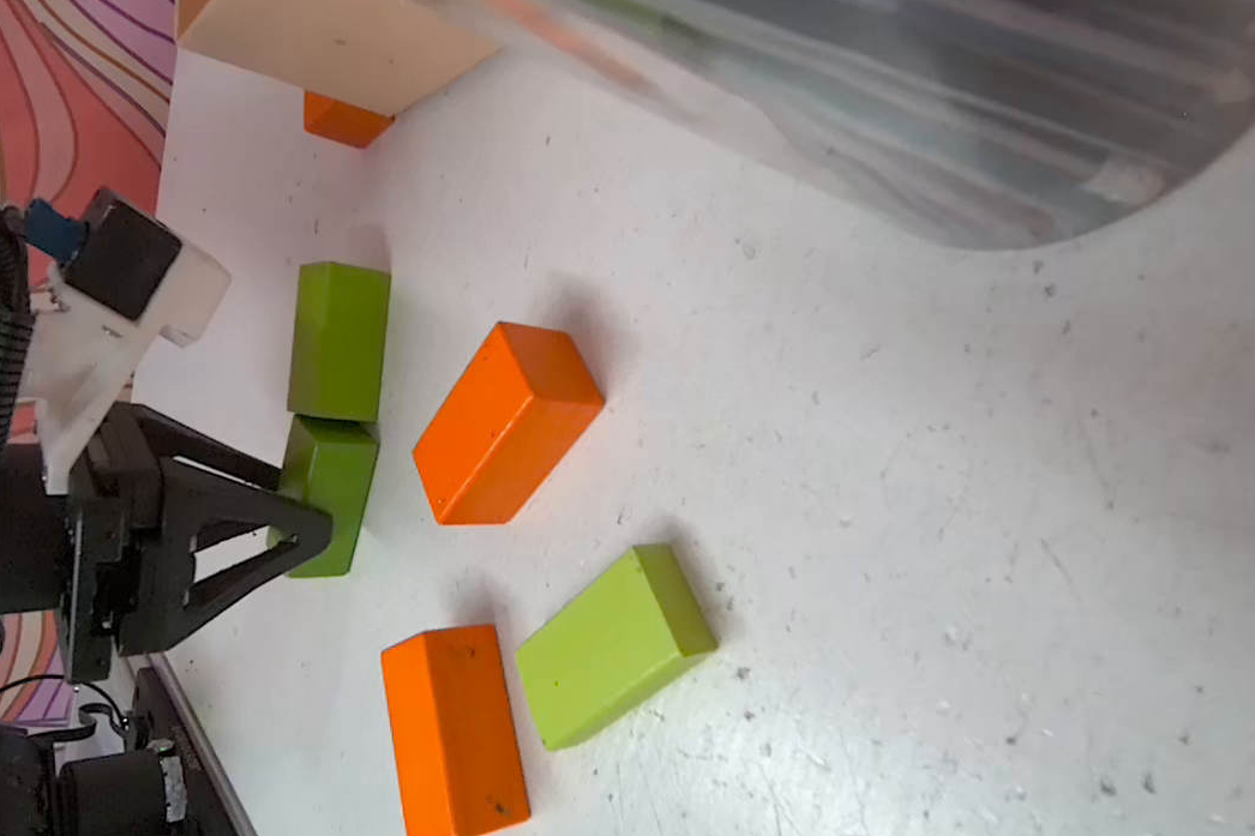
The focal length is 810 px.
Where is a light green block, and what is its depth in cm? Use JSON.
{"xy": [628, 636], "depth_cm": 21.3}
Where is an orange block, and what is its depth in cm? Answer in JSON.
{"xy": [523, 402], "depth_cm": 23.1}
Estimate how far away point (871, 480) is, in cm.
18.0
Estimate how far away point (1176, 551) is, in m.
0.138
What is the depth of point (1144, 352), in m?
0.143
